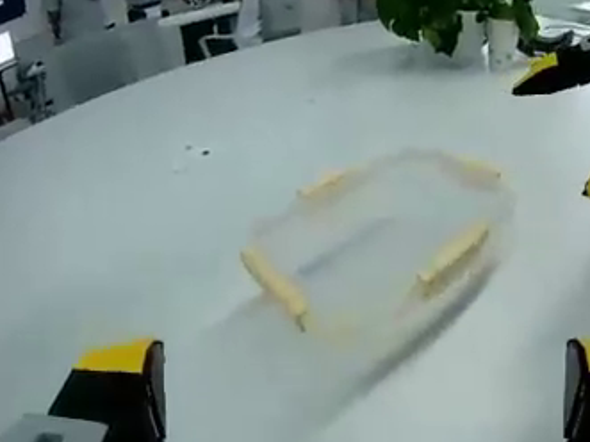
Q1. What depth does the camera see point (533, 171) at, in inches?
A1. Its depth is about 14.4 inches.

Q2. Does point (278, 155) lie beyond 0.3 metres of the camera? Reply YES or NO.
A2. YES

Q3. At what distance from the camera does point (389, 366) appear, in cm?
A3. Around 22.8 centimetres.

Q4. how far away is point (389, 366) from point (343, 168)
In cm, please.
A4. It's about 25.7 centimetres.

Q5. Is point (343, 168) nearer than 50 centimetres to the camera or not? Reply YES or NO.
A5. YES

